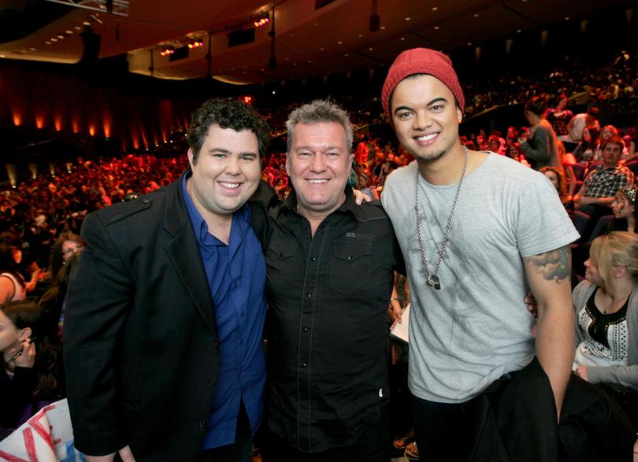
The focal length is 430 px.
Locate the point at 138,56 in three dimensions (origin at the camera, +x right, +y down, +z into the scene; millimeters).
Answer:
(-11319, -10949, 26875)

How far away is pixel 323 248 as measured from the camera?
171 centimetres

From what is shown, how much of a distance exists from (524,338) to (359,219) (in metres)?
0.74

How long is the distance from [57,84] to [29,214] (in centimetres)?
1659

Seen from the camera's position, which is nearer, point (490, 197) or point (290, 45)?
point (490, 197)

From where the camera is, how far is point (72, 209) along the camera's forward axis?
1167 centimetres

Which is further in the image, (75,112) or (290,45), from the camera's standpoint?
(75,112)

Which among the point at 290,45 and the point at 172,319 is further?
the point at 290,45

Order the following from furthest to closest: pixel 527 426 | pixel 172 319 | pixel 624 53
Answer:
1. pixel 624 53
2. pixel 172 319
3. pixel 527 426

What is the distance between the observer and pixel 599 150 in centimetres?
638

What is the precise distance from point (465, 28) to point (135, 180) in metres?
14.2

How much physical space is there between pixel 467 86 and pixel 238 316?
66.0ft

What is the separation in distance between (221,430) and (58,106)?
26.6m

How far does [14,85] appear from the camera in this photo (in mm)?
20875

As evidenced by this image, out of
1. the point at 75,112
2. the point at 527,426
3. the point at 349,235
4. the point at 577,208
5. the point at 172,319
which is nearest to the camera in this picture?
the point at 527,426

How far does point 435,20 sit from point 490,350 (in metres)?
16.5

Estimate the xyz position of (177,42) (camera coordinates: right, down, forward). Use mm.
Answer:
(-7798, -10426, 23672)

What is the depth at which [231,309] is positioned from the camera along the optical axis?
1601 mm

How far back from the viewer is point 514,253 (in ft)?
4.58

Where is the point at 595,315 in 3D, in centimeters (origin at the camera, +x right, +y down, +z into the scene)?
(157, 48, 244)

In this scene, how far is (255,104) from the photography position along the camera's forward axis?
92.3 ft

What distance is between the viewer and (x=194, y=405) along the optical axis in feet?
5.05

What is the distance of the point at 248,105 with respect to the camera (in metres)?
1.69
